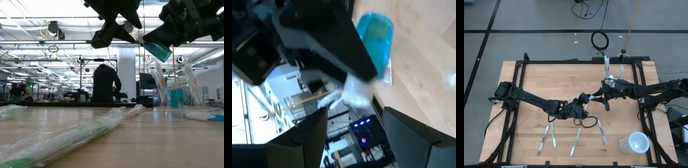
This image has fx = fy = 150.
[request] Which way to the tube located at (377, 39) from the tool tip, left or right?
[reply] right
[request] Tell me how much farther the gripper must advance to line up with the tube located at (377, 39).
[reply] ~3.3 centimeters
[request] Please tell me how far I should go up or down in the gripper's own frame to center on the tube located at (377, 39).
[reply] 4.8 centimeters up
